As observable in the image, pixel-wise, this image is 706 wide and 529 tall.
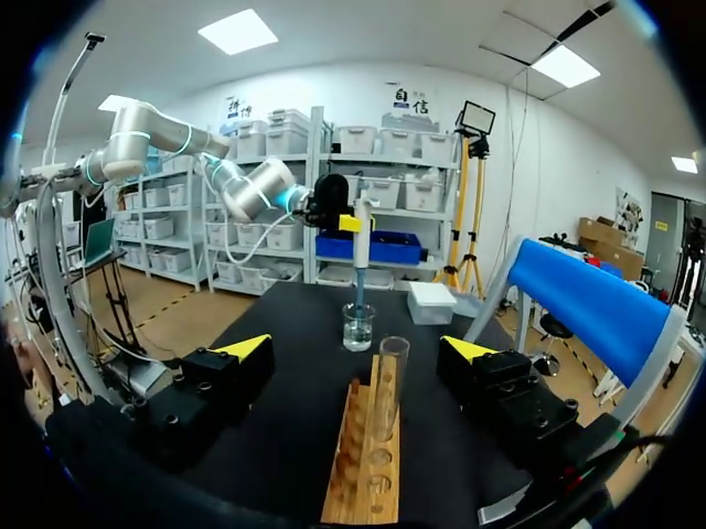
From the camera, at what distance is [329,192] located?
1.465ft

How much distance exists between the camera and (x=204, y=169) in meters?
0.631

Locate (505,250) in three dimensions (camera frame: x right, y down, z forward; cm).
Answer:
(166.0, -7.9, 223.9)

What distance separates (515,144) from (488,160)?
46.6 centimetres

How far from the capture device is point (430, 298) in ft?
1.820

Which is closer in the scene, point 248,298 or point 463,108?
point 463,108

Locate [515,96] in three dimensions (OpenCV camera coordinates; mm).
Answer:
(1875, -1919, 1774)

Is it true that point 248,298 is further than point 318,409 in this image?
Yes

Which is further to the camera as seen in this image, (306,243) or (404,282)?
(404,282)

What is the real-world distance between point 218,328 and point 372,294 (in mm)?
1561

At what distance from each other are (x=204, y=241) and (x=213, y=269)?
14.76 inches

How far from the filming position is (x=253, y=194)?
1.587 feet

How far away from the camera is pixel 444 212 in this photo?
2104mm

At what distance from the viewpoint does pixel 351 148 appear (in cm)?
169.6

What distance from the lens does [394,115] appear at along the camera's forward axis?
6.699 feet

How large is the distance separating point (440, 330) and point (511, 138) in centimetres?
256.4

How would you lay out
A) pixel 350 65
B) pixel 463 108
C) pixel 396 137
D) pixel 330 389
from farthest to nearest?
1. pixel 350 65
2. pixel 396 137
3. pixel 463 108
4. pixel 330 389

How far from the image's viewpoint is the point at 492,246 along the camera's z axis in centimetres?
225.8

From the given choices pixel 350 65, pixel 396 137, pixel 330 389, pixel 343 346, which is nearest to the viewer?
pixel 330 389

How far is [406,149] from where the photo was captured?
1.670m

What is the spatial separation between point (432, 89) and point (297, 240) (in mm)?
2127

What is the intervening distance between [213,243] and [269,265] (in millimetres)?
648

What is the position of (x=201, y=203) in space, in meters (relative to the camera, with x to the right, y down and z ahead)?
(-1.773, -0.617, 2.155)
